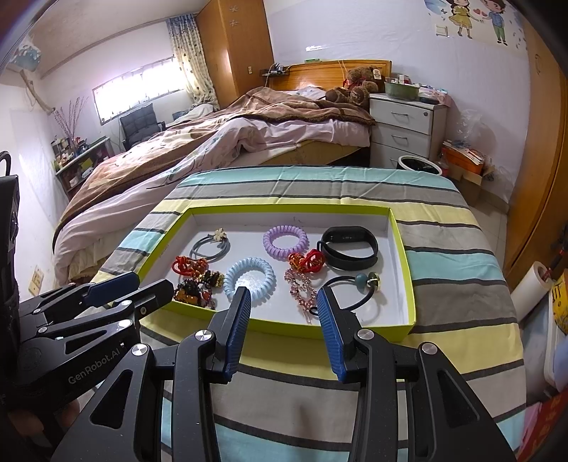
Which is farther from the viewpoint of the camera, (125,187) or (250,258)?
(125,187)

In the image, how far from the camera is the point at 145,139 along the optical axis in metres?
1.912

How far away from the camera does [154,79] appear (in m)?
1.881

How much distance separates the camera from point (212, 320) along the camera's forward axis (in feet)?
0.297

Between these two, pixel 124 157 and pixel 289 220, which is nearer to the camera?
pixel 289 220

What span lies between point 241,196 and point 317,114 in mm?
925

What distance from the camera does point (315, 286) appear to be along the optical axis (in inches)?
8.19

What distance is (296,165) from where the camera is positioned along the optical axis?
1.350 ft

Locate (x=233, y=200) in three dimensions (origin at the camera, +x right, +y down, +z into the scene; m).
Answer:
(-0.084, -0.064, 0.362)

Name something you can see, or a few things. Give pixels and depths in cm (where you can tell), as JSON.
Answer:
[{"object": "teal bead", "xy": [361, 280], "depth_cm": 19.3}, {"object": "bin", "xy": [419, 165], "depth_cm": 94.2}, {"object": "blue spiral tie", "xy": [249, 279]}, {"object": "pink rhinestone clip", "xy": [302, 288], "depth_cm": 20.9}, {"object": "lime-rimmed white tray", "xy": [291, 208], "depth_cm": 27.0}, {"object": "black wristband", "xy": [350, 247], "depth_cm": 24.1}]

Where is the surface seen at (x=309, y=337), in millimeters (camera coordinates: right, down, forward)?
(23, 83, 168)

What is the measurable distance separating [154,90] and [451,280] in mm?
3223

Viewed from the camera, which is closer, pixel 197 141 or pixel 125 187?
pixel 125 187

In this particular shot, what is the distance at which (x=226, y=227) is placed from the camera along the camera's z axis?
29.9 centimetres

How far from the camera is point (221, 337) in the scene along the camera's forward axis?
3.11 inches

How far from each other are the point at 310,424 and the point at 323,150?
3.579ft

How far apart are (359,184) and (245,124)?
2.058 ft

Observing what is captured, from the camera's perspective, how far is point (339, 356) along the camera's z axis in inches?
2.79
